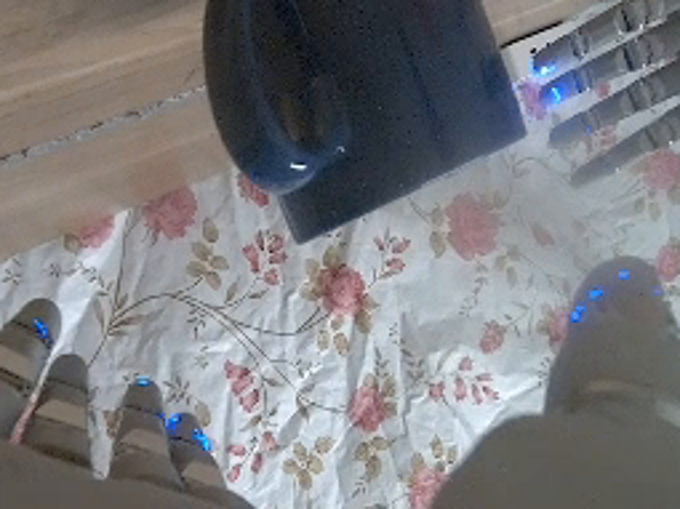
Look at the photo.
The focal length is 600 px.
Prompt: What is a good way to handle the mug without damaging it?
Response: Grip it gently and don't drop it.

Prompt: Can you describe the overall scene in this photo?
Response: A dark, glossy mug lies on a white cloth printed with pink roses and leafy stems. Grey gripper fingers reach in from the edges, with bright blue glints on them. Bare wood shows at the upper left.

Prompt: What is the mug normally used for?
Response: Drinking hot drinks.

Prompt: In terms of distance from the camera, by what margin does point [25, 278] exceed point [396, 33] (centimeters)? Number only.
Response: 35.4

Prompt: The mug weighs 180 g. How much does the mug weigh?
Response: 180 g

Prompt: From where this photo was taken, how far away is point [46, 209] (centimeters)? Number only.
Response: 44.0

